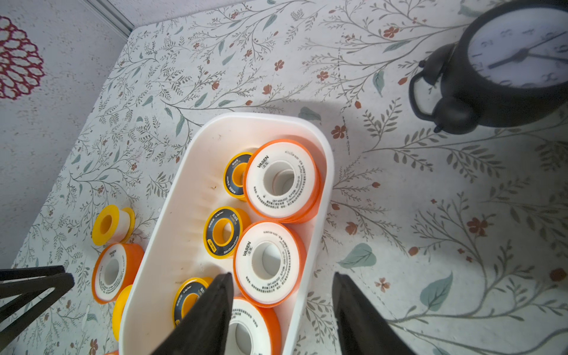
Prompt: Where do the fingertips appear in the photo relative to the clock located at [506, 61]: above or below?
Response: below

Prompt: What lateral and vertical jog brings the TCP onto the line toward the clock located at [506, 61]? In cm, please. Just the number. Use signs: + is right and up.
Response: 18.1, 9.2

